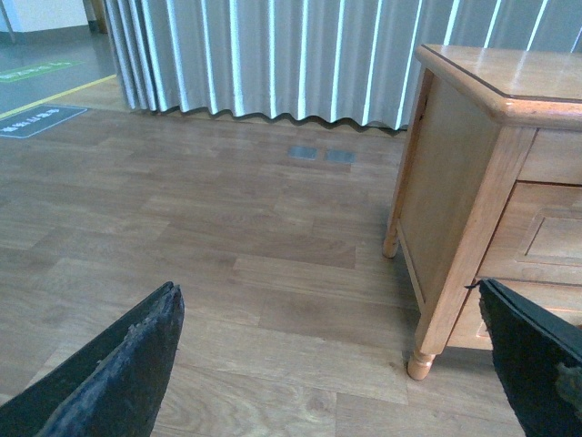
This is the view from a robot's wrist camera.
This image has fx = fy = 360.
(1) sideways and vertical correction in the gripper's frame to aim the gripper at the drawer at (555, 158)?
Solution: Right 28.4 centimetres and down 7.0 centimetres
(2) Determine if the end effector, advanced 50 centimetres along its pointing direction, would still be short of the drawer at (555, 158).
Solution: Nope
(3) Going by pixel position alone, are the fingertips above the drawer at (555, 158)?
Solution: Nope
